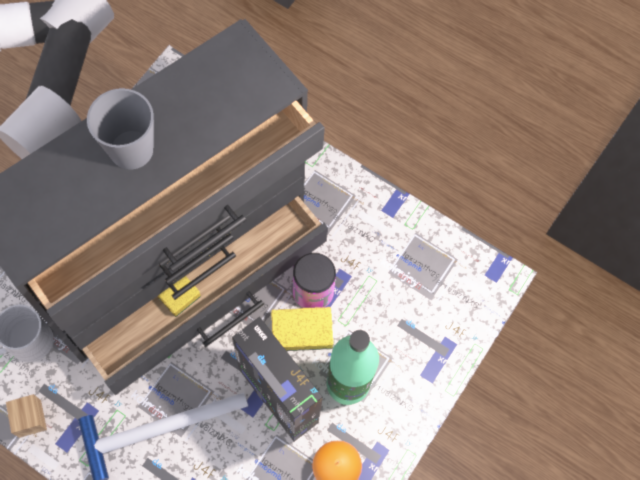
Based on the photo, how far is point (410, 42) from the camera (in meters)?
3.02

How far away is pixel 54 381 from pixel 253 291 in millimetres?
378

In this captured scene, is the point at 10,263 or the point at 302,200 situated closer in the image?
the point at 10,263

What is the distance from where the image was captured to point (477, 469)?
2.55 meters

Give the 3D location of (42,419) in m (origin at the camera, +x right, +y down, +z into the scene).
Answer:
(-0.469, 0.303, 1.612)

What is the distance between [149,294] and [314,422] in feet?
1.15

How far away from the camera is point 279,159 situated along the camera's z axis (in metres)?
1.36

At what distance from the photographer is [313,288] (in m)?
1.61

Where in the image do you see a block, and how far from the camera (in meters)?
(26, 416), 1.583 meters

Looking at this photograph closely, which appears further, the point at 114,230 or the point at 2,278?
the point at 2,278

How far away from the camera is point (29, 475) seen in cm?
251.5

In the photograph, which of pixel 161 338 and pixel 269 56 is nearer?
pixel 269 56

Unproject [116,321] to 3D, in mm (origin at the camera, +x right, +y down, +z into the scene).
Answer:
(-338, 135, 1584)

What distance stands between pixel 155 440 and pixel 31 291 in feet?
1.33

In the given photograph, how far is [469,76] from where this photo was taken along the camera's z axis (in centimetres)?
298.1

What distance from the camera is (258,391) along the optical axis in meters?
1.61

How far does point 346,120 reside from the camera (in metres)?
2.91

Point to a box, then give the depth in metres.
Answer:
(277, 379), 1.440 metres

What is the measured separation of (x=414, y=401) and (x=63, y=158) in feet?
2.41
